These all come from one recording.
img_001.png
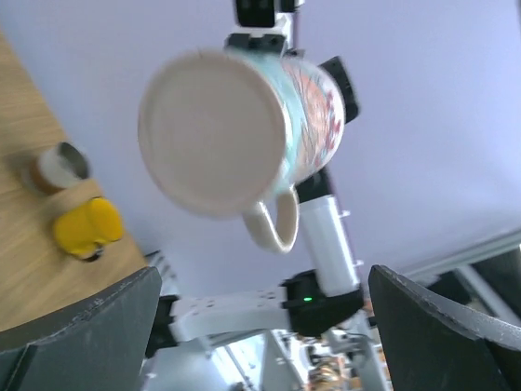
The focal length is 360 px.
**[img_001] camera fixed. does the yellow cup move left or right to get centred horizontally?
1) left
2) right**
2

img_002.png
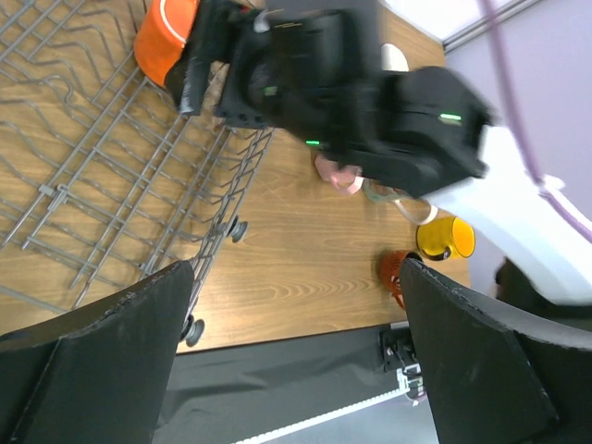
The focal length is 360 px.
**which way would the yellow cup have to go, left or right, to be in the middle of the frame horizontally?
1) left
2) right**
1

